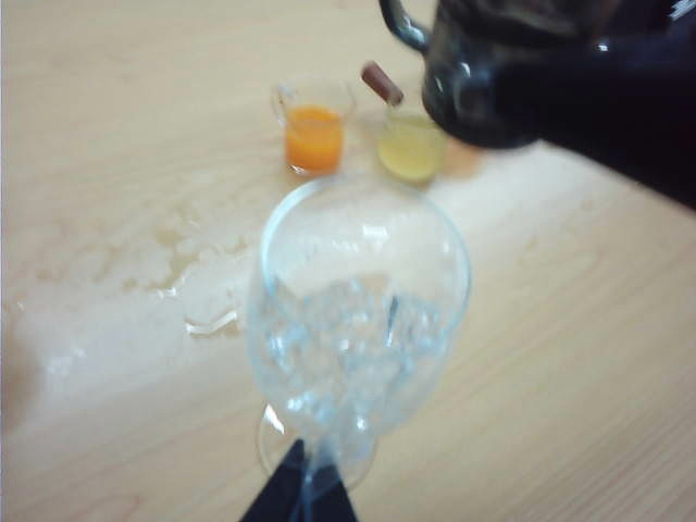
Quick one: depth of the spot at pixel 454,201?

17.2 in.

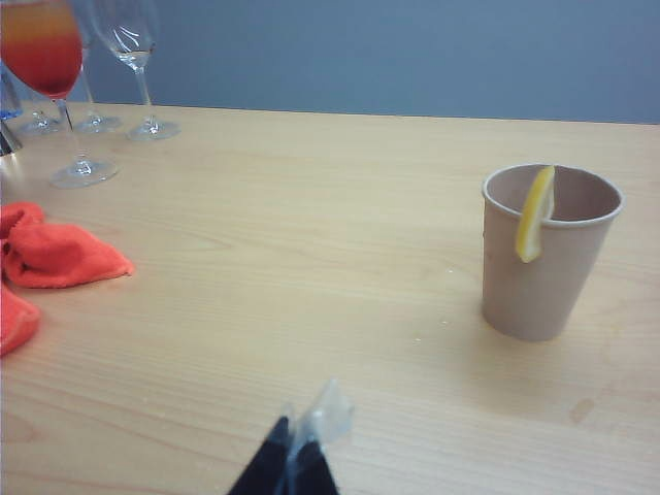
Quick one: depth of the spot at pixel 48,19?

17.5 in.

